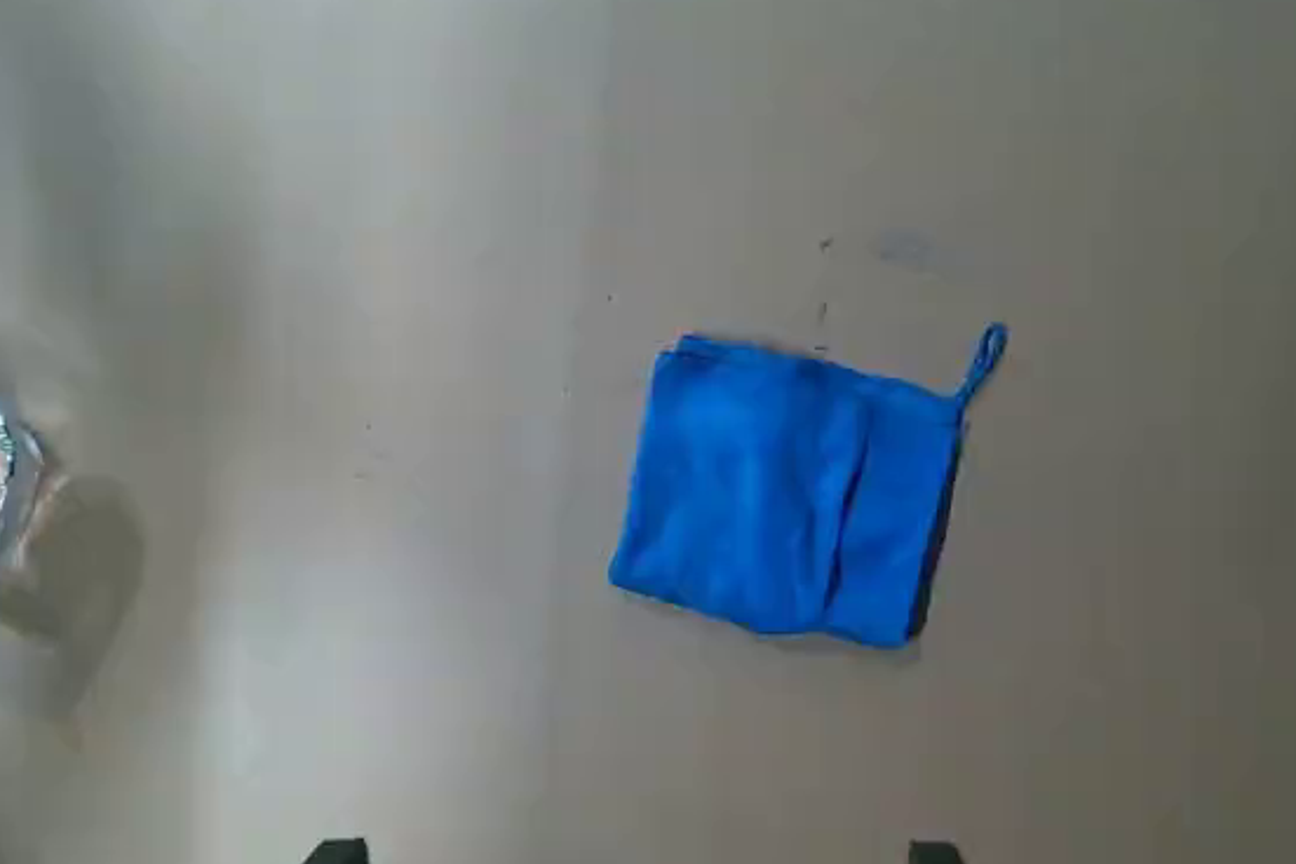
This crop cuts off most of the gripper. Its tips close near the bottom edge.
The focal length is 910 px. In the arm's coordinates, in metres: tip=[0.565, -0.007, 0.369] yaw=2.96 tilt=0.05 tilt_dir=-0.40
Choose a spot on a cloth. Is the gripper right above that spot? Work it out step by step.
Cloth: pixel (794, 491)
Where the gripper would land: (711, 564)
Gap right in the image ≈ 0.046 m
Gap up in the image ≈ 0.040 m
Image right, in the arm's axes = (cos(yaw), sin(yaw)) = (cos(2.96), sin(2.96)) = (-0.984, 0.181)
Image up, in the arm's axes = (-sin(yaw), cos(yaw)) = (-0.181, -0.984)
Move = gap right * image right + gap up * image up = 0.046 * (-0.984, 0.181) + 0.040 * (-0.181, -0.984) = (-0.053, -0.031) m
Target = tip + move = (0.565, -0.007) + (-0.053, -0.031) = (0.512, -0.038) m
Length of the move = sqrt((-0.053)^2 + (-0.031)^2) = 0.061 m
Lined up (within 0.02 m)? 0.061 >= 0.02, so no
